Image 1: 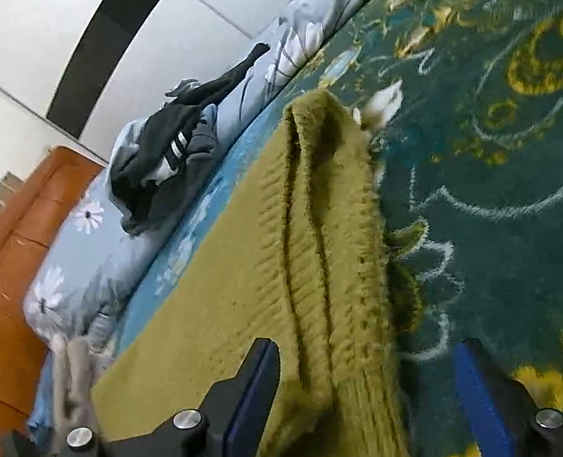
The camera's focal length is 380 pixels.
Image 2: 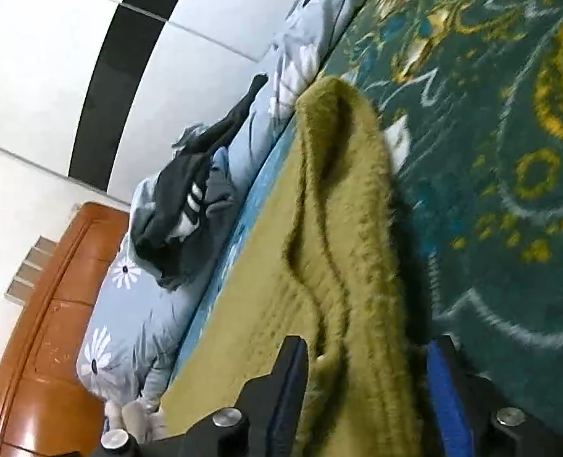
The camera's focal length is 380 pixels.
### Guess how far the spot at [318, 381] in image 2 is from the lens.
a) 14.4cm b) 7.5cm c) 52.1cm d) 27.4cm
a)

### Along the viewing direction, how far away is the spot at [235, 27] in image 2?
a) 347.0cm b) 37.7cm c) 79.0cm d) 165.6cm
d)

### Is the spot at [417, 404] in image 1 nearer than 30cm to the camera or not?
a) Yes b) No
a)

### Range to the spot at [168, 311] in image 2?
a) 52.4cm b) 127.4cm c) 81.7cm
c)

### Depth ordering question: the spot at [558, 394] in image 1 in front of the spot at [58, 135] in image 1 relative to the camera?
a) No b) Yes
b)

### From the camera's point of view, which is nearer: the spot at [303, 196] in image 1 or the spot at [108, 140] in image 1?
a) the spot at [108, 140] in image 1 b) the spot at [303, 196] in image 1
b)

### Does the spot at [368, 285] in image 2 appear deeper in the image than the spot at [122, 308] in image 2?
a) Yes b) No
b)

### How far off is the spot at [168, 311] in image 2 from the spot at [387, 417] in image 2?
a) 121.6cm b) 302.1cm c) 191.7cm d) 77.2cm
d)

